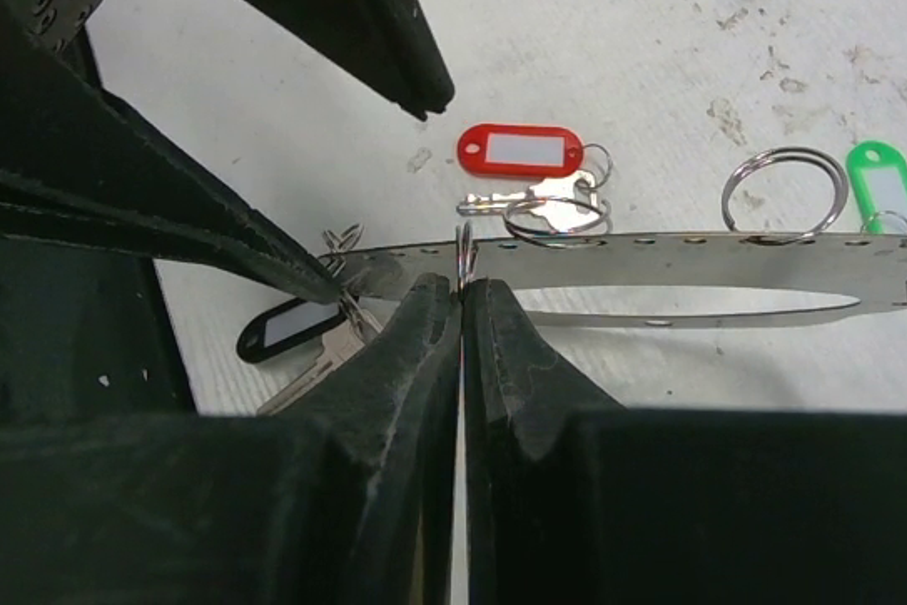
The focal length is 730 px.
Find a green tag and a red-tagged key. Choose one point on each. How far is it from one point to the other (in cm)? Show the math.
Green tag: pixel (881, 179), depth: about 27.3 cm
Red-tagged key: pixel (523, 152), depth: about 28.3 cm
Offset across the image: about 13.5 cm
Depth offset = 28.3 - 27.3 = 1.0 cm
Straight-line distance = sqrt(offset across the image^2 + depth offset^2) = sqrt(13.5^2 + 1.0^2) = 13.5 cm
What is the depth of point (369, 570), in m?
0.06
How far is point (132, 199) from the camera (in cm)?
11.3
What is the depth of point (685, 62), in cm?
30.0
